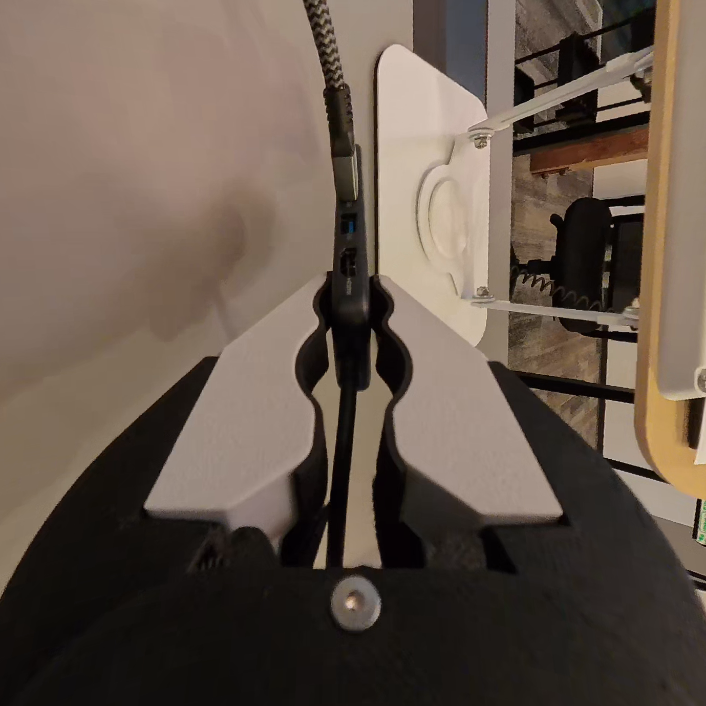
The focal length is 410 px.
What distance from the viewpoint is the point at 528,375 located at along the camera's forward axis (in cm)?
189.6

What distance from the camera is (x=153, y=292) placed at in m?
0.177

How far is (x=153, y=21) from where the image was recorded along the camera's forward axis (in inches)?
6.32

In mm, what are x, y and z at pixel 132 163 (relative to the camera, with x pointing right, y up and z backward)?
(-90, 79, -163)

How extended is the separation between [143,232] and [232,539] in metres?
0.151

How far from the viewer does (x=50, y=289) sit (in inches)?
5.91

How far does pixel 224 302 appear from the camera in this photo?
0.202m

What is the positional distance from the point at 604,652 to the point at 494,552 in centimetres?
1.7

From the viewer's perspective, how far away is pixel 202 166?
7.26 inches

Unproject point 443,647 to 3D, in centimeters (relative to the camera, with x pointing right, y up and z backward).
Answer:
(1.0, -3.2, -4.9)

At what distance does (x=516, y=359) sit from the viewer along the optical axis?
2.551 meters

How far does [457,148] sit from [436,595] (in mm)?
348

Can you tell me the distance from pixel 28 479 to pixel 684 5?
34.3 centimetres

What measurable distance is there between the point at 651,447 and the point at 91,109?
308 mm

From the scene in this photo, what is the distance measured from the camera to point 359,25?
24.2 centimetres

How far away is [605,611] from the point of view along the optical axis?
0.182ft

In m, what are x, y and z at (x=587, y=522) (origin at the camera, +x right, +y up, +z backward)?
(0.036, -0.025, -0.065)
